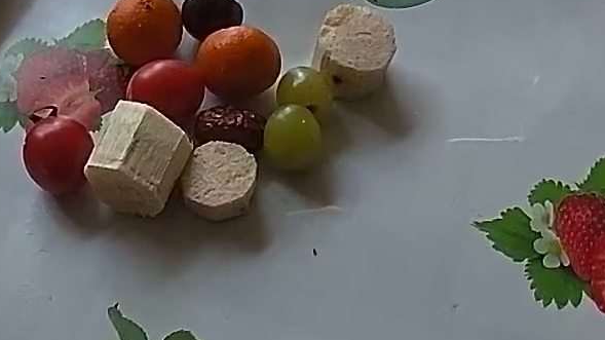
### In the displayed image, does the beige block at (138, 160) lie down or up relative to the red cherry tomato at (166, 85)?
Down

### To get to the dark fruit at (240, 127) in this view, which way must the beige block at (138, 160) slide, left or right?
Right

### Is the beige block at (138, 160) narrow enough to go between the gripper's fingers at their full opening of 0.02m? (yes/no)
No

### Looking through the camera, how would the red cherry tomato at (166, 85) have to move, left/right, up/down and forward/back, to end up at the dark fruit at (240, 127)?
Right: 0.031m, down: 0.019m, back: 0.005m

